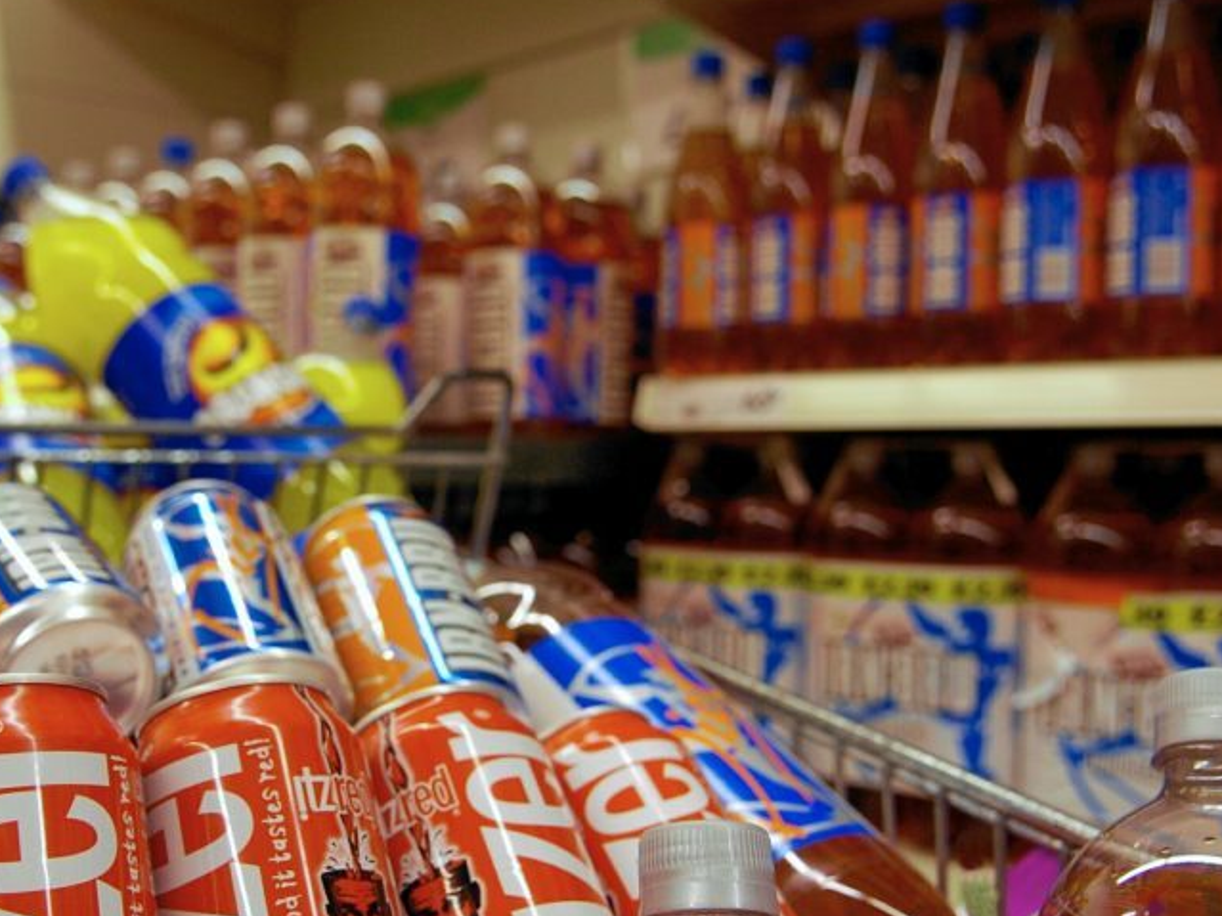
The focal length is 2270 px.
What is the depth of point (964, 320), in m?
1.23
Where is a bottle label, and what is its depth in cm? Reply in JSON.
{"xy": [691, 718], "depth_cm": 67.5}
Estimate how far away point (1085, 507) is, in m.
1.23
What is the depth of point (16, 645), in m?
0.60
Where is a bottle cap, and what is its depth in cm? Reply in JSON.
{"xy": [706, 869], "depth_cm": 51.9}
